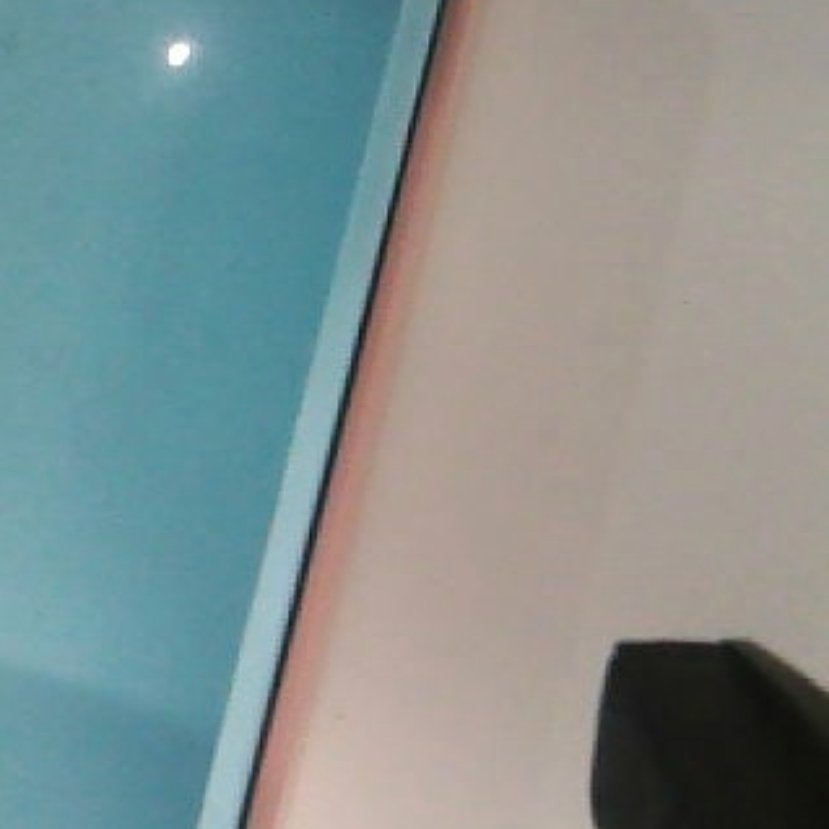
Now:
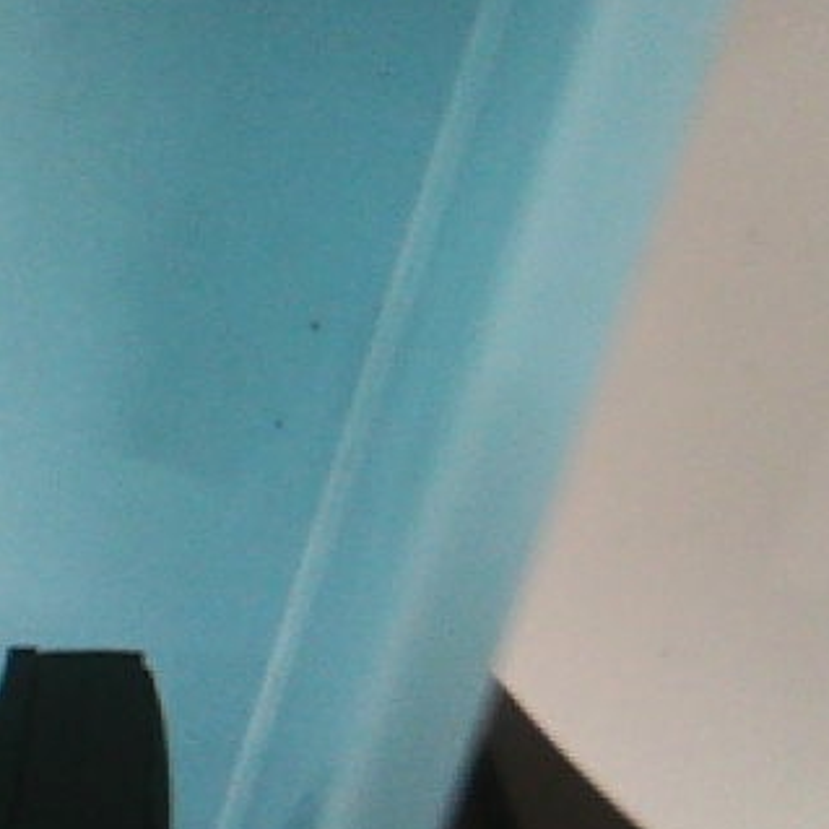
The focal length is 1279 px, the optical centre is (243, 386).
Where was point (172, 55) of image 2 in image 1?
[226, 343]
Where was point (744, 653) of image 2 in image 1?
[565, 705]
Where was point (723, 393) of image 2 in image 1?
[543, 542]
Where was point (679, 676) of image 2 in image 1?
[527, 721]
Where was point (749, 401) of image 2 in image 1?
[559, 546]
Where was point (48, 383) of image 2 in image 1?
[145, 529]
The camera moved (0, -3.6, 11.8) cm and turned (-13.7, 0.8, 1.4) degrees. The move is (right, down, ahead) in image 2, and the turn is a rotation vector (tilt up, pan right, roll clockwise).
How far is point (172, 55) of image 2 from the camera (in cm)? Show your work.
In image 1: (226, 343)
Lens distortion: small
With the camera's turn undone = (226, 343) rotated by (13.7, -0.8, -1.4) degrees = (202, 29)
Shift in x = 202 − 172 = 30 px
Pixels from centre = 202 − 243 = -41 px
Depth = (focal length × move right − pixels from centre × move ahead) / shift = (1279 × 0 − (-41) × 11.8) / 30 = (0 − (-483.8)) / 30 = 483.8 / 30 = 16.1 cm
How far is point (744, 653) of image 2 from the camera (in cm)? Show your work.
In image 1: (565, 705)
Lens distortion: small
With the camera's turn undone = (565, 705) rotated by (13.7, -0.8, -1.4) degrees = (541, 385)
Shift in y = 385 − 653 = -268 px
Pixels from centre = 385 − 386 = -1 px
Depth = (focal length × move down − pixels from centre × move ahead) / shift = (1279 × (-3.6) − (-1) × 11.8) / (-268) = (-4604.4 − (-11.8)) / (-268) = -4592.6 / (-268) = 17.1 cm
